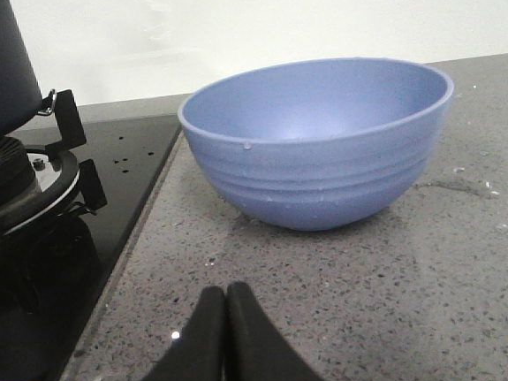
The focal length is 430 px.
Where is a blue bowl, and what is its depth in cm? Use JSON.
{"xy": [308, 145], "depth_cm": 18.5}
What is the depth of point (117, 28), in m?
0.541
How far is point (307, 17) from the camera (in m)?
0.530
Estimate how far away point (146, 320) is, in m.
0.209
